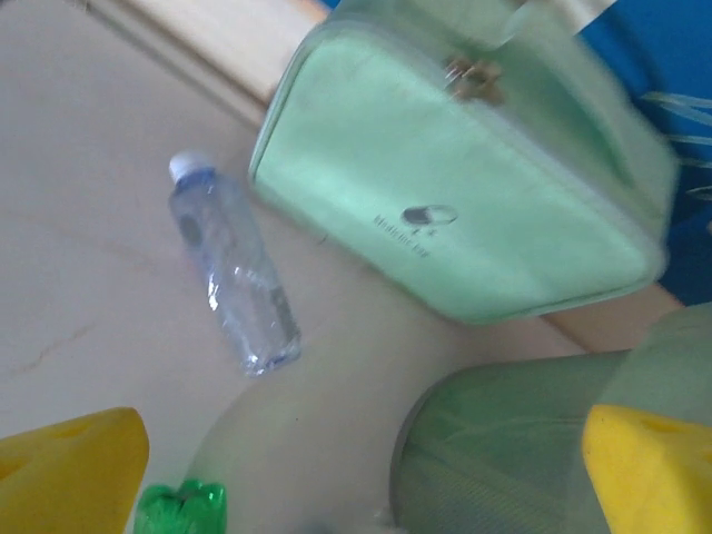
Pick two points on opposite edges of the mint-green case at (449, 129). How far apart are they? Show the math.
True size ~ 23.2 cm
Edges: (307, 37), (661, 267)
Size in pixels = sqrt((661 - 307)**2 + (267 - 37)**2) = 422 px
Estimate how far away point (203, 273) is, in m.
0.365
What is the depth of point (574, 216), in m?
0.238
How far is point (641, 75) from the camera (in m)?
0.252
